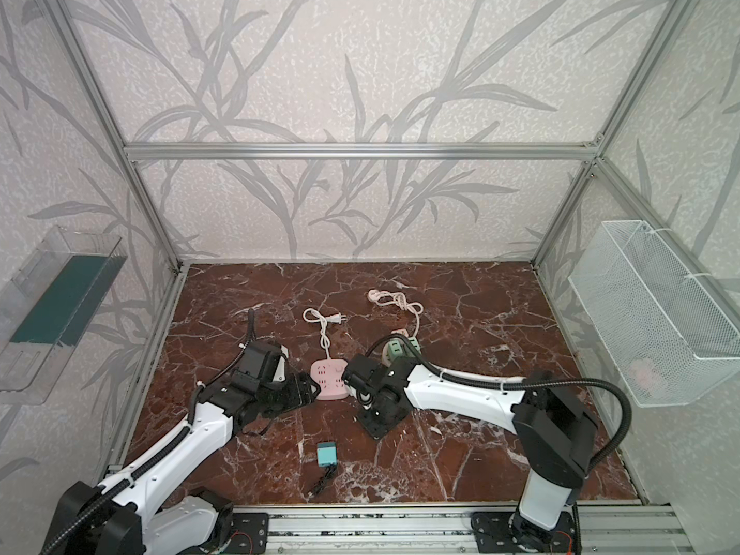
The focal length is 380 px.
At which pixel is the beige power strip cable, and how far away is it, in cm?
(380, 297), 112.6 cm
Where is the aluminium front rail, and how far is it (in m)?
(614, 532), 0.769 m
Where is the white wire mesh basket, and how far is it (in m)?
(678, 355), 0.626 m
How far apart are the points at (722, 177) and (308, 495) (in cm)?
98.8
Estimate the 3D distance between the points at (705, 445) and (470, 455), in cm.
42.3
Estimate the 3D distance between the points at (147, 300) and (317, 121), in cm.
70.7
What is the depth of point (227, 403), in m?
0.588
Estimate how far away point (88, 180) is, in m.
0.866
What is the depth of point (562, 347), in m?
1.042
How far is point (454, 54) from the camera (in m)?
0.827
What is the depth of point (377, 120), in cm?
93.4
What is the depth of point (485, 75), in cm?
85.7
